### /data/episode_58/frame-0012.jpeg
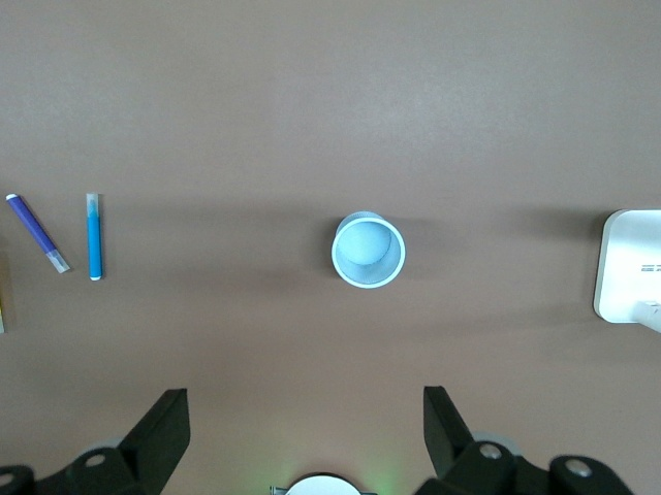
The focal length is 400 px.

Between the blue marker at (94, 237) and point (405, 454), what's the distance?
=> about 23.7 inches
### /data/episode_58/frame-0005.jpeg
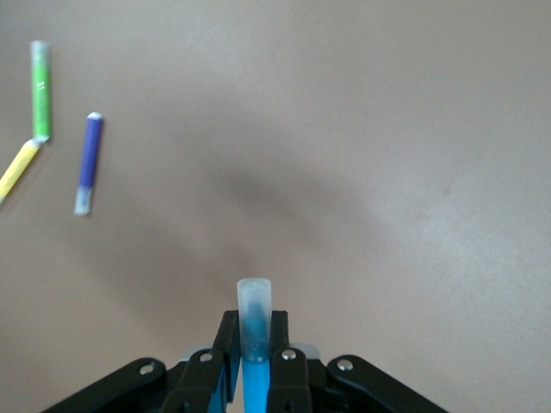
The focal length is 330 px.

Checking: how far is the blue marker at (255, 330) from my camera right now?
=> about 5.8 inches
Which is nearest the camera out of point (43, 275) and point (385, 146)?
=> point (385, 146)
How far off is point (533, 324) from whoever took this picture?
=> about 12.8 inches
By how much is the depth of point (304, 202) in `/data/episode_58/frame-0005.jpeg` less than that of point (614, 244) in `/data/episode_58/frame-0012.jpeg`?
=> 7.4 inches
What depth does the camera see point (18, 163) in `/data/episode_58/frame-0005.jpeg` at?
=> about 17.9 inches
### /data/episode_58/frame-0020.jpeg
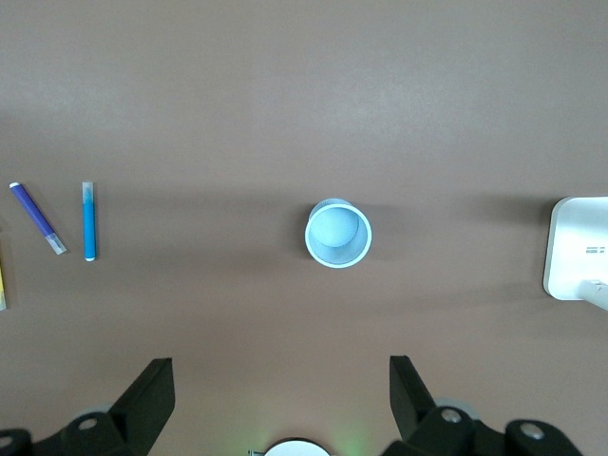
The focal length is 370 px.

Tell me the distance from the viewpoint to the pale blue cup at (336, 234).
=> about 23.2 inches
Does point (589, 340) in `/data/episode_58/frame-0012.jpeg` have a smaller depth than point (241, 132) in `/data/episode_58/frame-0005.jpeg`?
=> no
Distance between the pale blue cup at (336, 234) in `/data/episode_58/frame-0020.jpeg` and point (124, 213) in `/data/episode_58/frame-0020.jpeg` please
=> about 13.7 inches
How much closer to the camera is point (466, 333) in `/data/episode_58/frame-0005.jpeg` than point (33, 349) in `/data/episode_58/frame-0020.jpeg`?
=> 12.7 inches
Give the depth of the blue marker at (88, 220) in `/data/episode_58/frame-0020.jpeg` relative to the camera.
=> about 23.4 inches
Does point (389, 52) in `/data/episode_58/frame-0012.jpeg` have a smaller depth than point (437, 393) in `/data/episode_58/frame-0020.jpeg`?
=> yes
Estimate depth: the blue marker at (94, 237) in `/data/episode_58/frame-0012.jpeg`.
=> about 23.1 inches
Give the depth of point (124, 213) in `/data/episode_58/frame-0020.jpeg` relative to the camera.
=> about 23.6 inches
